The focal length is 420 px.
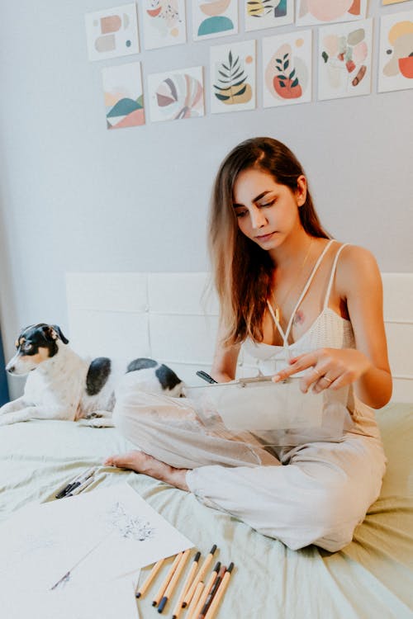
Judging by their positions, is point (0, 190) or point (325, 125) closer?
point (325, 125)

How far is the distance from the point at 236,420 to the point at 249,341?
234 mm

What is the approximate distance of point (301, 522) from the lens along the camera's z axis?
2.57 ft

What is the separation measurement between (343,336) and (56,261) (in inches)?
59.5

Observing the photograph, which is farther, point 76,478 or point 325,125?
point 325,125

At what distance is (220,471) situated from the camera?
37.0 inches

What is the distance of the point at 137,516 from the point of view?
88cm

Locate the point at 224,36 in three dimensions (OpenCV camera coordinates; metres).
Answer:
(0.07, -1.01, 1.55)

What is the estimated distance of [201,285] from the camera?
1.71 meters

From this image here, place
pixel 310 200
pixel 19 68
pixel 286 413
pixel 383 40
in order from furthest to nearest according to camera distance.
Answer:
1. pixel 19 68
2. pixel 383 40
3. pixel 310 200
4. pixel 286 413

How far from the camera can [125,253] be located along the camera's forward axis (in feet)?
6.19

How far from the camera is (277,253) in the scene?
3.81ft

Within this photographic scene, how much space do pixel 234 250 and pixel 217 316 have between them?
24.2 inches

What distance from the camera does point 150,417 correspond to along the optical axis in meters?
1.16

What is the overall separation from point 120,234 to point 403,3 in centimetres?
131

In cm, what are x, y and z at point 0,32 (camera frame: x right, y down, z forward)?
(-93, -125, 189)

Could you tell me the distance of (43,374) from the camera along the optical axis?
1.56 m

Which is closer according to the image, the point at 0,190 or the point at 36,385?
the point at 36,385

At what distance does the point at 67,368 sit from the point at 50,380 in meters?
0.07

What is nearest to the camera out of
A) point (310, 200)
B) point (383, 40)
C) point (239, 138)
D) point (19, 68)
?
point (310, 200)

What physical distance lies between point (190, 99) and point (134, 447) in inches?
51.0

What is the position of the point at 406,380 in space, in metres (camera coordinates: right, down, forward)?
(0.70, 0.25, 1.48)

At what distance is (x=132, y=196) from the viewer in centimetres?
182
